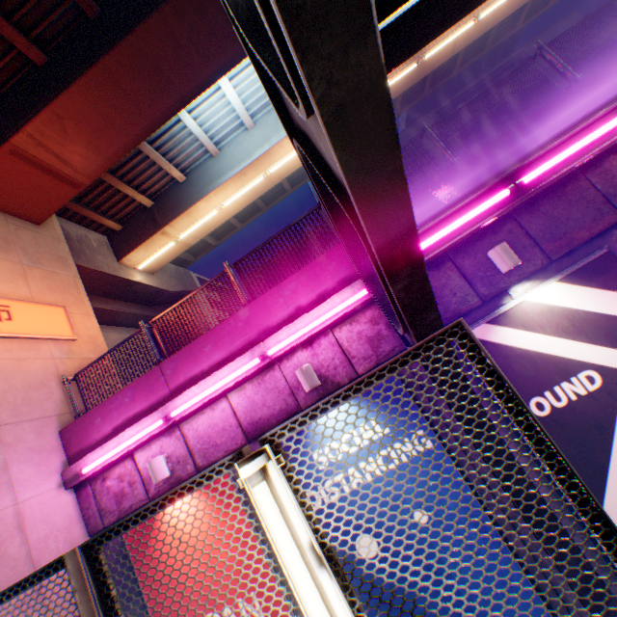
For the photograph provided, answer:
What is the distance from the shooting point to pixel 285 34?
0.96 m

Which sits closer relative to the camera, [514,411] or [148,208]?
[514,411]

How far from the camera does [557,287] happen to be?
188 inches

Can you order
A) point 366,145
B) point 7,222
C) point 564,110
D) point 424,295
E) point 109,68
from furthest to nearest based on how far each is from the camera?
point 7,222
point 109,68
point 564,110
point 424,295
point 366,145

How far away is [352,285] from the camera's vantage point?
5.51 meters

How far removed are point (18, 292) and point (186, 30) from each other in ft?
25.6

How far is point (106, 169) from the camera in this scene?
30.9 feet

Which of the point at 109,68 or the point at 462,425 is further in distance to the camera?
the point at 109,68

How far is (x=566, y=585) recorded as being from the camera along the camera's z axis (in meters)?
4.35

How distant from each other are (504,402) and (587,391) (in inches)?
178

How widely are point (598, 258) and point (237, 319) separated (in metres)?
6.11

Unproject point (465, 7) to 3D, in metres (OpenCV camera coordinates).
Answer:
(0.93, -1.78, 1.82)

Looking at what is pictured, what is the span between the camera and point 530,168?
4.32 m

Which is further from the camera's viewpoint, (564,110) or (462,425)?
(564,110)

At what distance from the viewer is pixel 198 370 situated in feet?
20.6

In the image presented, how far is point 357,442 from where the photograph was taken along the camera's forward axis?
5.18 m

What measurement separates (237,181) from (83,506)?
37.4 feet

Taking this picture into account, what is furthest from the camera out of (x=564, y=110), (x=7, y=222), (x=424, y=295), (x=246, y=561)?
(x=7, y=222)

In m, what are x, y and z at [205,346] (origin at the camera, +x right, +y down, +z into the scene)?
(-2.10, 0.78, 6.31)

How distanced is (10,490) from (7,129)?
8305 millimetres

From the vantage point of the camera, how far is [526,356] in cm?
475

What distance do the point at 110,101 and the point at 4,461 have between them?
8.51 m

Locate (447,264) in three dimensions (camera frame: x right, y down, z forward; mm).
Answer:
(2401, -756, 5316)
